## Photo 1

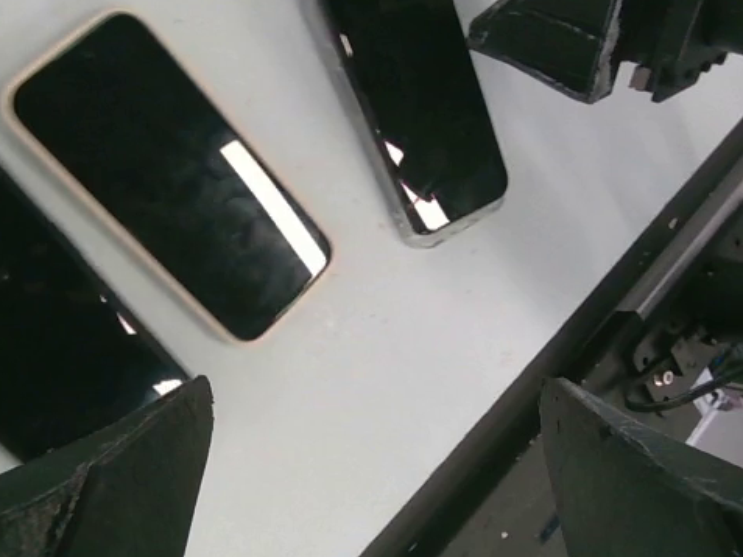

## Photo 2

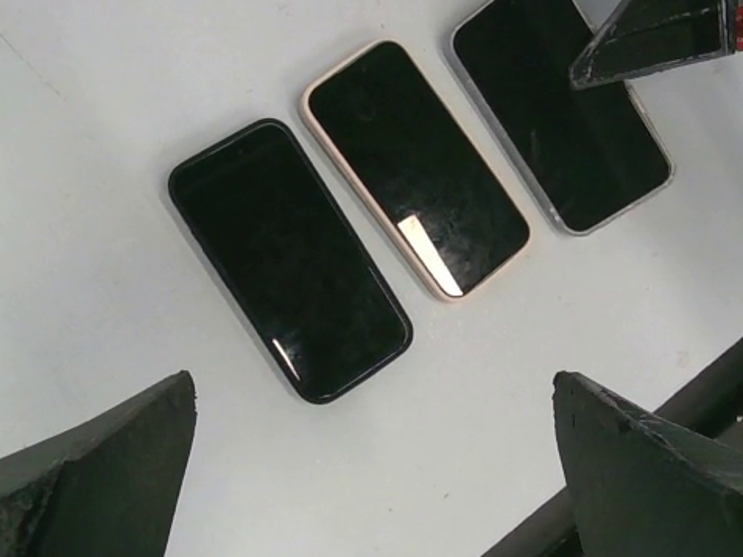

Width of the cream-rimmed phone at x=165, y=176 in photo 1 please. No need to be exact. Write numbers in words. Seven centimetres.
